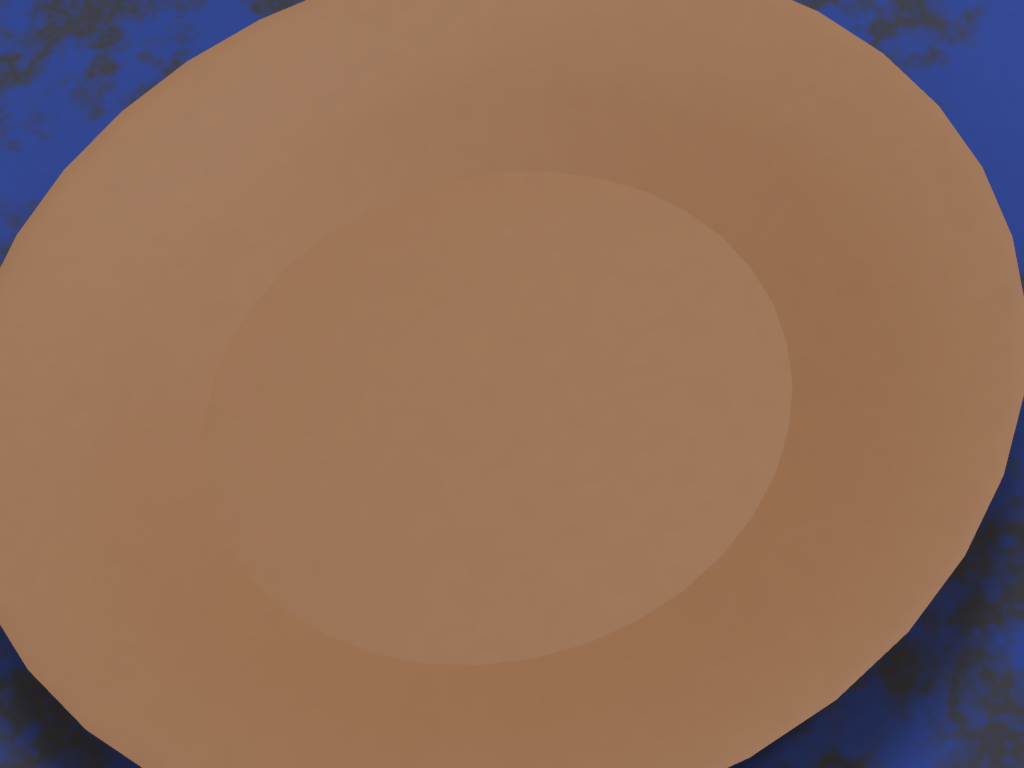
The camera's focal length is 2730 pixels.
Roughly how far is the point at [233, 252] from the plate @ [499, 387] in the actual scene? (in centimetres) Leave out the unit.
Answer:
5.9
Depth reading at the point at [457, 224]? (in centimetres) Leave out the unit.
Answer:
49.5
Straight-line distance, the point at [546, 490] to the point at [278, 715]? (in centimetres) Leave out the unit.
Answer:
6.1
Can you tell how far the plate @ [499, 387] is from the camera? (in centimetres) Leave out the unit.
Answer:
47.3
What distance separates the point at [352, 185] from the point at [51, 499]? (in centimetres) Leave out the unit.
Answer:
8.5
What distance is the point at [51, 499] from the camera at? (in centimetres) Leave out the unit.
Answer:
46.1
